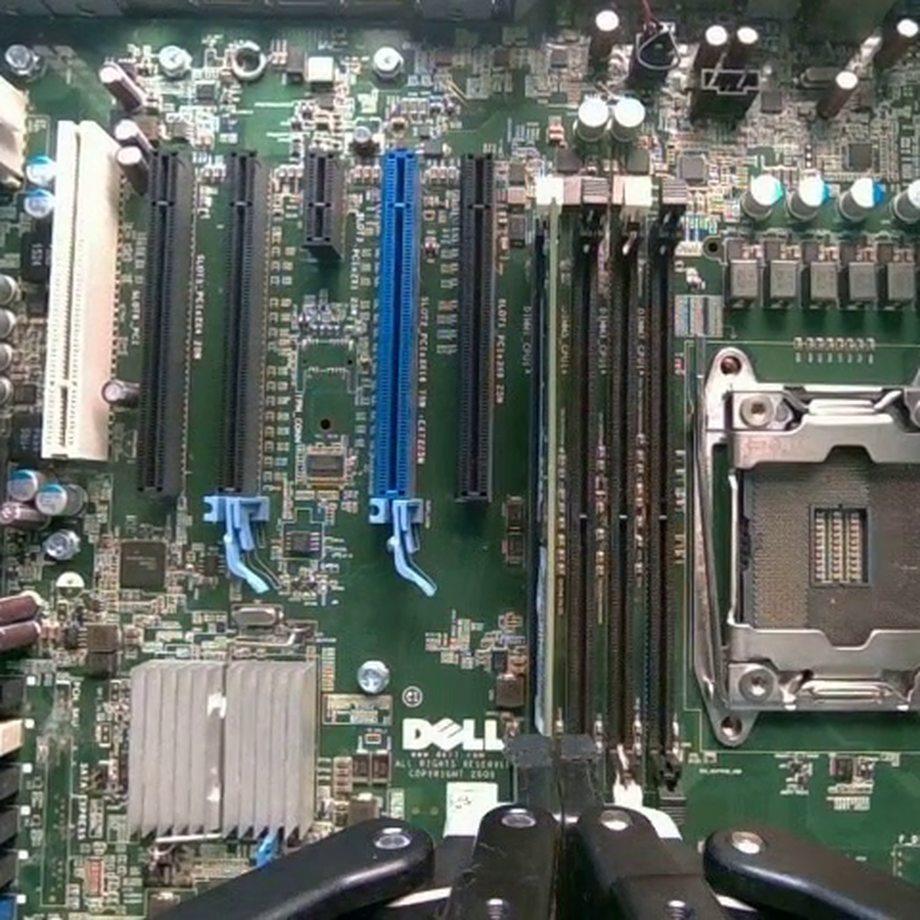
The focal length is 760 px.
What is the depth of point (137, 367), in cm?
20.1
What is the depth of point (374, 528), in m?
0.20
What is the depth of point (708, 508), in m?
0.20
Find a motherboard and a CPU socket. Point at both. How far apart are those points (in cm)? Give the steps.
Motherboard: pixel (468, 391), depth ≈ 19.3 cm
CPU socket: pixel (838, 497), depth ≈ 19.6 cm
Offset in the image plane ≈ 10.0 cm
Depth offset = 19.6 - 19.3 = 0.3 cm
Total distance = √(offset in the image plane² + depth offset²) = √(10.0² + 0.3²) = 10.0 cm
